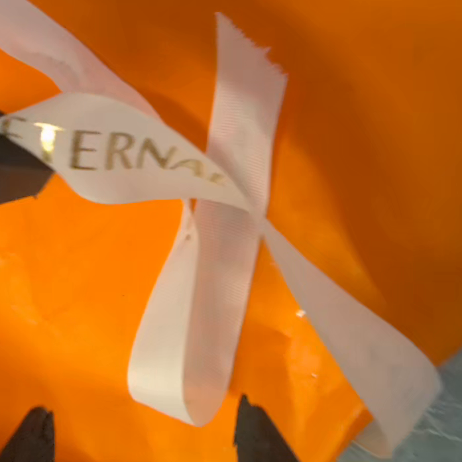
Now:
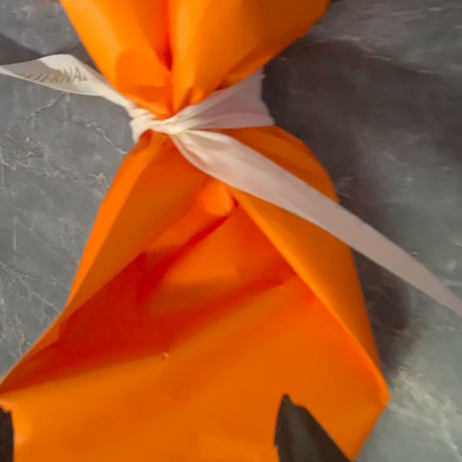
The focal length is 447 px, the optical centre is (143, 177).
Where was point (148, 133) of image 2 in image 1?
moved
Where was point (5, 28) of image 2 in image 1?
out of view
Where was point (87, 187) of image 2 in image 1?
out of view
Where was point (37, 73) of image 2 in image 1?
out of view
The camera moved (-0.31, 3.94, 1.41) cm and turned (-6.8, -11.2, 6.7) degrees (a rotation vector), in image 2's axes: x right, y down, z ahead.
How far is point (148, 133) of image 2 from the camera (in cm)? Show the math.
Match in image 1: it moved, so can't triangulate
Estimated depth ≈ 15.3 cm
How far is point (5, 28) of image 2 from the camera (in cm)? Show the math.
Match in image 1: out of view, so can't triangulate
Estimated depth ≈ 29.6 cm
